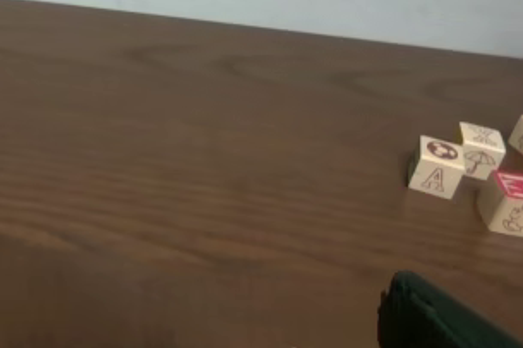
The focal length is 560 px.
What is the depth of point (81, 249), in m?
0.318
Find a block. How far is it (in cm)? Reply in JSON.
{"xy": [511, 203], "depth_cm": 35.7}
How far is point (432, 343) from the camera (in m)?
0.079
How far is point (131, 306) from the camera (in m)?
0.289
